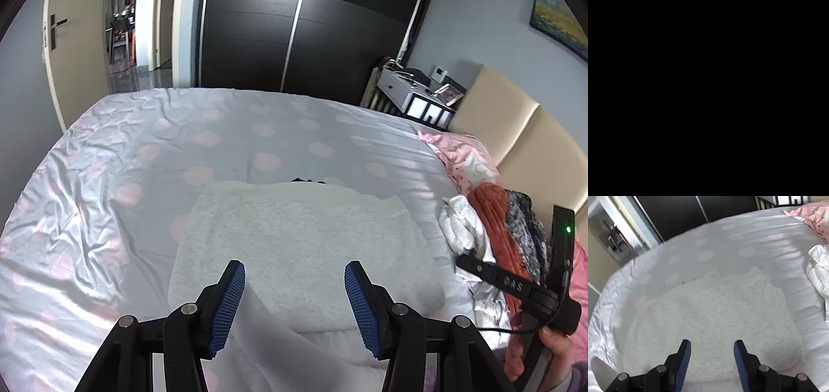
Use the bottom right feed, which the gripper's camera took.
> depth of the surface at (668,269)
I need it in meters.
Estimated at 0.636 meters.
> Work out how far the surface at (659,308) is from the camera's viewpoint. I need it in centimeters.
The surface at (659,308) sits about 44.9 centimeters away.
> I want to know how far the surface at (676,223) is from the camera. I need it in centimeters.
Looks like 166.3 centimeters.
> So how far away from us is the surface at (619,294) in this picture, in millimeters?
Roughly 726 millimeters from the viewpoint.
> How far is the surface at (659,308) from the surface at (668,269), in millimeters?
Just about 253 millimeters.
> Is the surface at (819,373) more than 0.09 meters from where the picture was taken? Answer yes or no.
Yes
